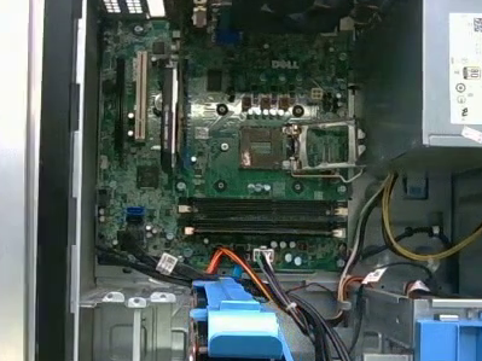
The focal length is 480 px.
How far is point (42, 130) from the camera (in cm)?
31.0
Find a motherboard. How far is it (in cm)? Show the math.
Pixel: (228, 140)
Edge pixels: (99, 140), (357, 151)
Apparent size = sqrt((357 - 99)^2 + (151 - 140)^2) = 258 px
True size ≈ 24.6 cm
Depth = focal length * true size / apparent size = 480 * 24.6 / 258 = 45.8 cm
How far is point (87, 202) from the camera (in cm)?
42.2
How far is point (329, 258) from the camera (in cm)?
46.7
